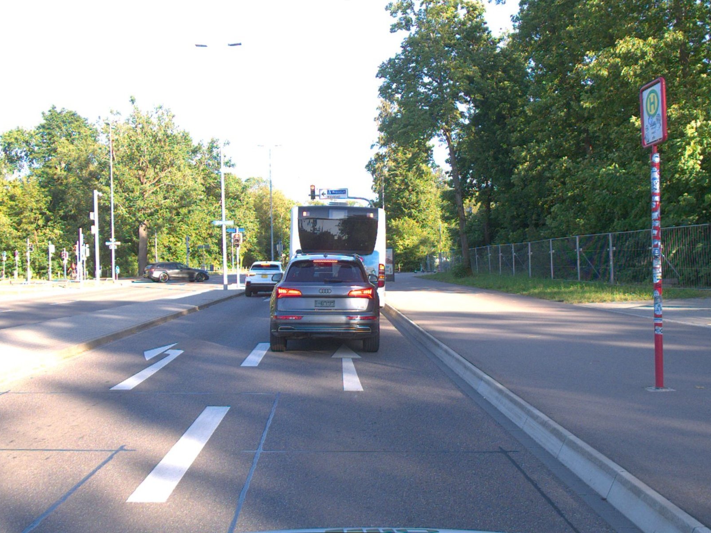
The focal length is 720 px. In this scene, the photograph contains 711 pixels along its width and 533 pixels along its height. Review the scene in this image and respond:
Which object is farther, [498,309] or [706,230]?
[706,230]

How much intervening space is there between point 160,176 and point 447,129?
38075mm

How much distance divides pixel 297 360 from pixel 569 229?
85.3ft

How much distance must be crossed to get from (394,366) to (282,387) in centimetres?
237

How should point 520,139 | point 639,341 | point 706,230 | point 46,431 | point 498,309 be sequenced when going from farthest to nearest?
point 520,139, point 706,230, point 498,309, point 639,341, point 46,431

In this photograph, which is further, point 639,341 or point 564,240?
point 564,240

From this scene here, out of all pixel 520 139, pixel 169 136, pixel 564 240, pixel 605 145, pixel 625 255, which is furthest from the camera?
pixel 169 136

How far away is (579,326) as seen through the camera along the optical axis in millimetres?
13939

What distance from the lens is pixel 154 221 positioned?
73.4 meters

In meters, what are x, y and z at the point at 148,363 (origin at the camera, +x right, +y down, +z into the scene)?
(-3.07, 1.37, 10.58)

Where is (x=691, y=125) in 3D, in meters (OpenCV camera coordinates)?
(10.57, -4.24, 22.75)

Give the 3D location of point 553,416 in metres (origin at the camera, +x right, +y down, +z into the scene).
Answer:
(1.75, 1.26, 6.37)

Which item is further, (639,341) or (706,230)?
(706,230)

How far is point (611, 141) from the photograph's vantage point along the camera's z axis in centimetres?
3325

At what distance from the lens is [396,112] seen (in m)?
49.7

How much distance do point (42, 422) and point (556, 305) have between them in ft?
50.4

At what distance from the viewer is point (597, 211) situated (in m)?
30.8

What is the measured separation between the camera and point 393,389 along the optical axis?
345 inches

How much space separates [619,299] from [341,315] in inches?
469

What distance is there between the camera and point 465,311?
18736 millimetres

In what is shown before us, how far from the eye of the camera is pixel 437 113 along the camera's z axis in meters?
48.2

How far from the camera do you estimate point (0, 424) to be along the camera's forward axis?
6.60m

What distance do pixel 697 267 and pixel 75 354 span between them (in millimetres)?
18788
